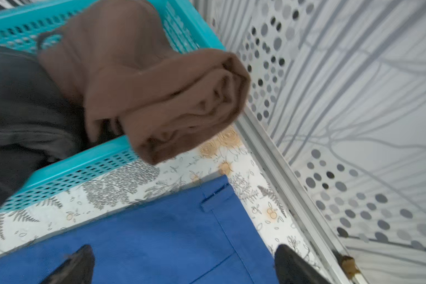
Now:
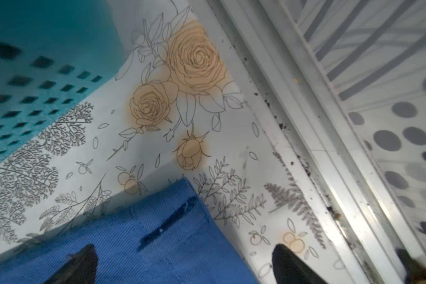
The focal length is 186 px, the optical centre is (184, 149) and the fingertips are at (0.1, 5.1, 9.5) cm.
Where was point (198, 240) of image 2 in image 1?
[230, 202]
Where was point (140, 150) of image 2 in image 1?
[201, 165]
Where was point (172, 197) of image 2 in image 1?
[219, 181]
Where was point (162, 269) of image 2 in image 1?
[211, 217]
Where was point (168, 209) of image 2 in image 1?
[217, 186]
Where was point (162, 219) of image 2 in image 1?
[214, 190]
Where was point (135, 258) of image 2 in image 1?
[197, 211]
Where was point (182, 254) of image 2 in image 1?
[221, 209]
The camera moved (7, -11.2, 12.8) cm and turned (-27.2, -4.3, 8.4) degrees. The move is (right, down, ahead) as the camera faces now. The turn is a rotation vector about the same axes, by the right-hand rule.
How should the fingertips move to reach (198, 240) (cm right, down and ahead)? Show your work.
Match in image 1: (230, 202)
Lens distortion: small
With the camera's turn undone = (230, 202) rotated by (27.2, 4.3, -8.4) degrees = (245, 104)
Shift in y = 104 − 240 = -136 px
Pixels from centre = 104 − 149 = -45 px
Depth = (focal length × move down − pixels from centre × move ahead) / shift = (186 × (-11.2) − (-45) × 12.8) / (-136) = (-2083.2 − (-576)) / (-136) = -1507.2 / (-136) = 11.1 cm
Right of the camera ≈ 0.9 cm
Down from the camera ≈ 5.0 cm
Offset = (right, down, depth) − fingertips = (0.9, 5.0, 11.1) − (0.1, 5.1, 9.5) = (0.8, -0.1, 1.6) cm
Between the fingers? maybe
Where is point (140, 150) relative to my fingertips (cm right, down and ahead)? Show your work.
Match in image 1: (201, 165)
Lens distortion: small
With the camera's turn undone = (201, 165) rotated by (27.2, 4.3, -8.4) degrees = (213, 69)
Shift in y = 69 − 150 = -81 px
Pixels from centre = 69 − 149 = -80 px
Depth = (focal length × move down − pixels from centre × move ahead) / shift = (186 × (-11.2) − (-80) × 12.8) / (-81) = (-2083.2 − (-1024)) / (-81) = -1059.2 / (-81) = 13.1 cm
Right of the camera = (x − centre x) × depth / focal length = (140 − 184) × 13.1 / 186 = -3.1 cm
Down from the camera = (y − centre y) × depth / focal length = (150 − 149) × 13.1 / 186 = 0.1 cm
Offset = (right, down, depth) − fingertips = (-3.1, 0.1, 13.1) − (0.1, 5.1, 9.5) = (-3.2, -5.0, 3.6) cm
Between the fingers? no
